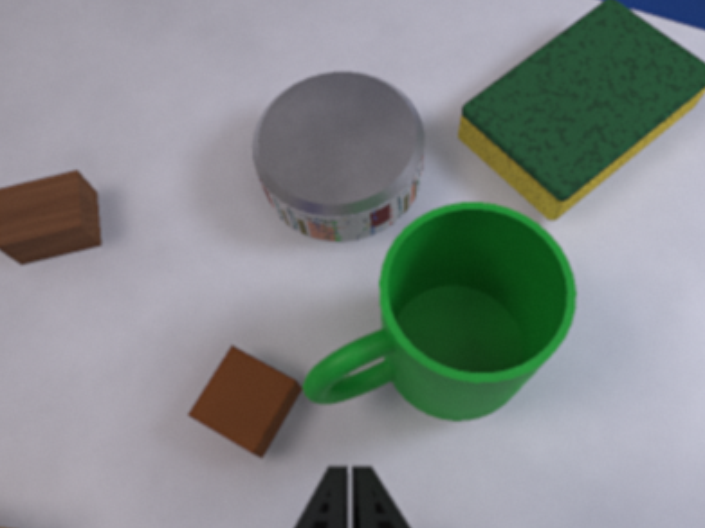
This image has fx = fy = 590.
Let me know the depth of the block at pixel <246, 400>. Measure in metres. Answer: 0.253m.
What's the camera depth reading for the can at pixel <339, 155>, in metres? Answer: 0.282m.
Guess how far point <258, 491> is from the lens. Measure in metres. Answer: 0.256m.
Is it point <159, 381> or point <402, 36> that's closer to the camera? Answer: Point <159, 381>.
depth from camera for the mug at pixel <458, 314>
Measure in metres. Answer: 0.279m.
